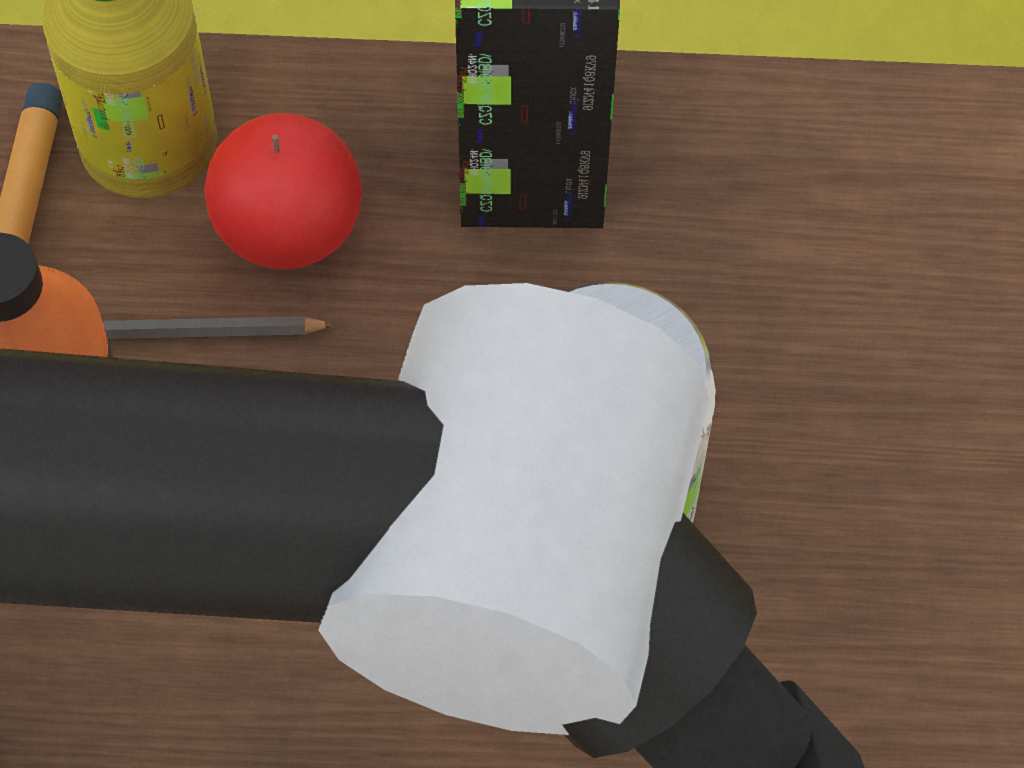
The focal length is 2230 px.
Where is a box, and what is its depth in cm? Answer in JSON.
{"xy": [535, 110], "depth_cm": 91.8}
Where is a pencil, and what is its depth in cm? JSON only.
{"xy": [212, 327], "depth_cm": 96.3}
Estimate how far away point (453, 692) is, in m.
0.679
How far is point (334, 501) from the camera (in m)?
0.634
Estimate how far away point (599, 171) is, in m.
0.957
